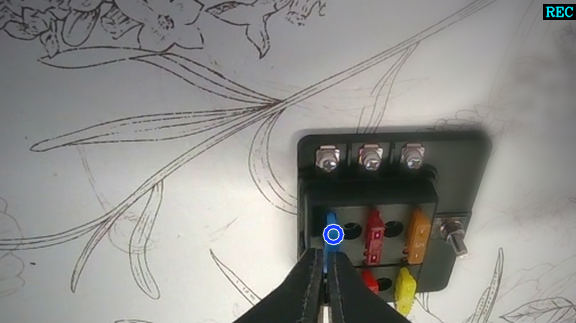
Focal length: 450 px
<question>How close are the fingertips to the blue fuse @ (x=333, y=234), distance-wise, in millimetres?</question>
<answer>about 11 millimetres</answer>
